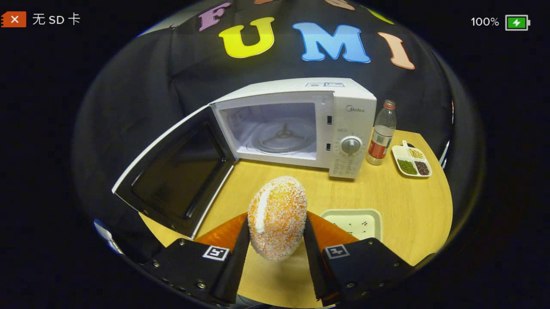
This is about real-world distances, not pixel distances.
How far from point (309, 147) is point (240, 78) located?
0.578m

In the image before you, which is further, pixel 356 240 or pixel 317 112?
pixel 317 112

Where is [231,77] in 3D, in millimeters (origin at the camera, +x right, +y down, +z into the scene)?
(-250, -504, 619)

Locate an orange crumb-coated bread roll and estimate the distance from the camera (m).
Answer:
(276, 217), 0.107 m

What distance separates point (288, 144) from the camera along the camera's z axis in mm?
444

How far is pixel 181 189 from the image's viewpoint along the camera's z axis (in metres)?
0.252

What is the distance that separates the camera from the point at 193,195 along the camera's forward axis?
288 mm

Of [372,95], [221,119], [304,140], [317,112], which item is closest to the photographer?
[372,95]

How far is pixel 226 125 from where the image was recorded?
0.386 metres

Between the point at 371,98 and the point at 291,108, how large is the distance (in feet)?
1.308

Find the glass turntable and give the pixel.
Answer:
(281, 137)

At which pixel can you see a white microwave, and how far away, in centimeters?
[343, 112], 20.7 centimeters

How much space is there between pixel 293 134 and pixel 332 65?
43.3 cm

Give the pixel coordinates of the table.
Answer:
[408, 206]

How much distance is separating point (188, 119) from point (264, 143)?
0.873ft

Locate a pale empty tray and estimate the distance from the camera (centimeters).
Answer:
[352, 222], 23.8 centimeters

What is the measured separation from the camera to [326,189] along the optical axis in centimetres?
33.3

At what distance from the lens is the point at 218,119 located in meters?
0.360

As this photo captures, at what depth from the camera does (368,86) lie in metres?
0.460

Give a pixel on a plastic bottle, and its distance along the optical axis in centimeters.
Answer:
[380, 135], 27.8 centimeters

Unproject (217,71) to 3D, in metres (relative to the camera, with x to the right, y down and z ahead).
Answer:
(-0.342, -0.569, 0.594)

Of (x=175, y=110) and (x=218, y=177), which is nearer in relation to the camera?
(x=218, y=177)

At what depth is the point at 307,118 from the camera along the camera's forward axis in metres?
0.544
